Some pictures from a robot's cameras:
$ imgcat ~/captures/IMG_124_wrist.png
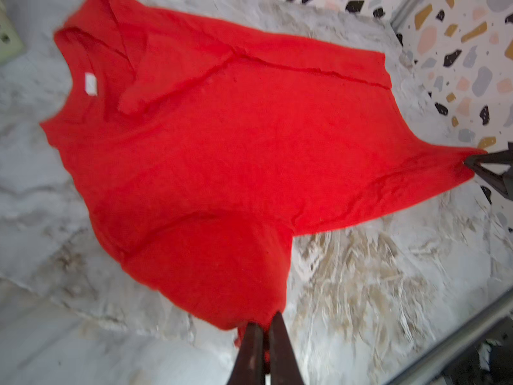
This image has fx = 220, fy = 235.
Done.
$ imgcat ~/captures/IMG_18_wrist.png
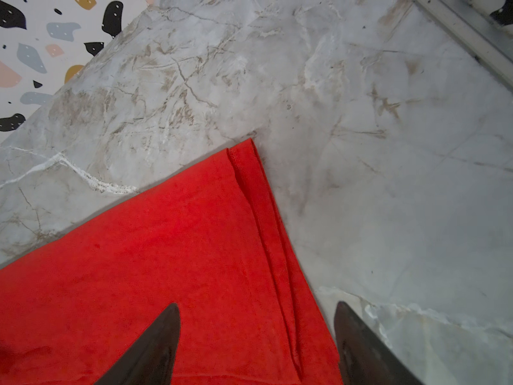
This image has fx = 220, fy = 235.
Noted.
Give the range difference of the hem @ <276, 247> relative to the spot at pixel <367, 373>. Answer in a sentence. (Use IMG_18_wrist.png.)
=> It's 10.1 centimeters deeper.
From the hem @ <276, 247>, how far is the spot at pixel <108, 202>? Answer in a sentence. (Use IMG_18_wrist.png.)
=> They're about 20.1 centimeters apart.
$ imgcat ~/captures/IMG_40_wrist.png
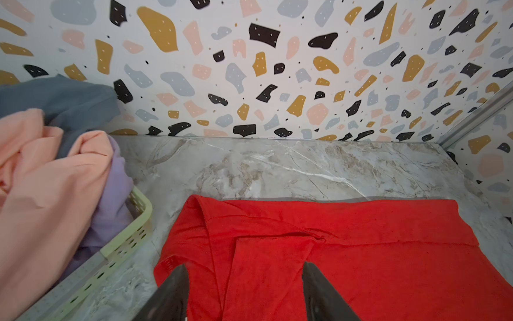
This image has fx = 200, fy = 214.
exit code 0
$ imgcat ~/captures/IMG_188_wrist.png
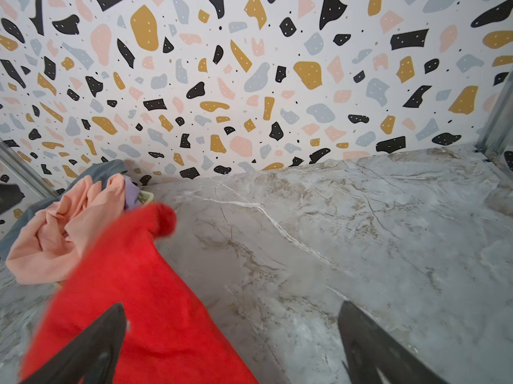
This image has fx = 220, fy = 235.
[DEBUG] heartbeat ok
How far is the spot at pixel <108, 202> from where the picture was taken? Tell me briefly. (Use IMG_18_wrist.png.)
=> Close to 24.6 centimeters.
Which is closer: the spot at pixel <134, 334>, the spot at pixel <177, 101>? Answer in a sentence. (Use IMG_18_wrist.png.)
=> I'd say the spot at pixel <134, 334>.
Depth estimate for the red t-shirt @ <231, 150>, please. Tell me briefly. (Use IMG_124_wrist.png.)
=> Close to 32.9 centimeters.
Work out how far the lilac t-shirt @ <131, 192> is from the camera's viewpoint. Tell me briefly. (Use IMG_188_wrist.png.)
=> Roughly 42.0 centimeters from the viewpoint.
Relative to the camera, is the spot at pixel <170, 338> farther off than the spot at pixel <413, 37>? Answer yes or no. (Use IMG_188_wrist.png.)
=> No.
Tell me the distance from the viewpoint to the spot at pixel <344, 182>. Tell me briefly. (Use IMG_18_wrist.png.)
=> About 16.2 centimeters.
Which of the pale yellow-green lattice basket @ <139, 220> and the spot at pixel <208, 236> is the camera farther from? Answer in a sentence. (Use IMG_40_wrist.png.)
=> It would be the spot at pixel <208, 236>.
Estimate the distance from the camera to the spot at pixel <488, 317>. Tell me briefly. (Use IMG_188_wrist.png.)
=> Approximately 27.9 centimeters.
